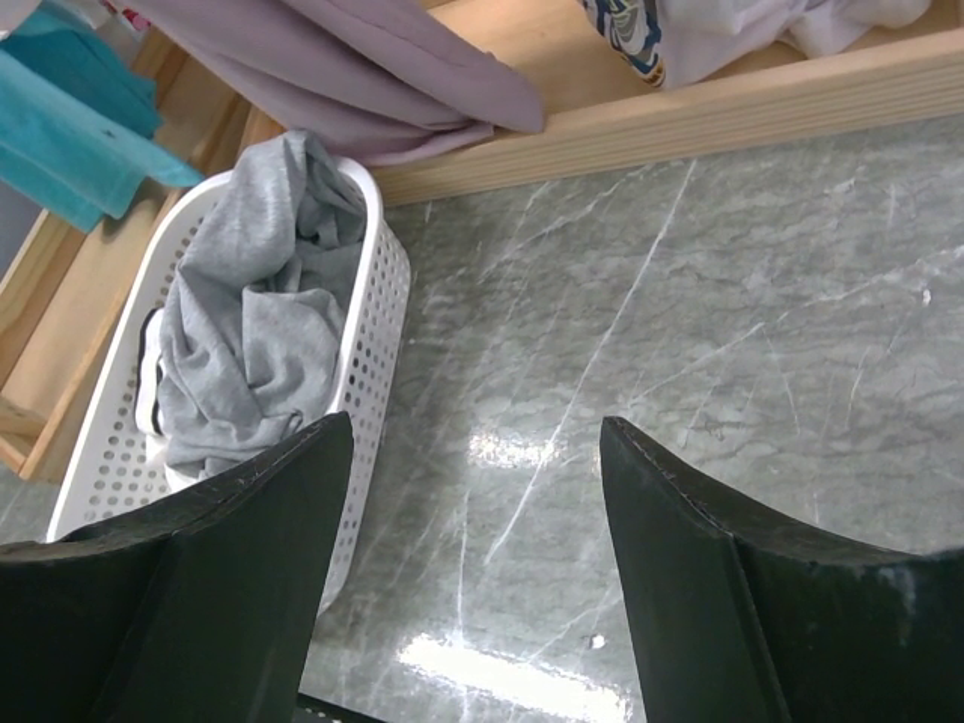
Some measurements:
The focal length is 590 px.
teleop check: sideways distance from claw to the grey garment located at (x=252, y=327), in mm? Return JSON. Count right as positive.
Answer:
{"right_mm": -145}
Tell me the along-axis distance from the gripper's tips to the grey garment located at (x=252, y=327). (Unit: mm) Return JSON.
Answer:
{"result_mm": 165}
